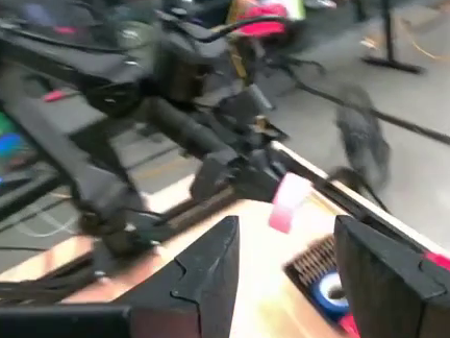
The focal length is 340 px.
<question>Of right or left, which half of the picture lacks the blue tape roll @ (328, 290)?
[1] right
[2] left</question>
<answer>[2] left</answer>
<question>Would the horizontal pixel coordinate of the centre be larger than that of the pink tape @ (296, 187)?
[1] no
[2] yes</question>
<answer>[1] no</answer>
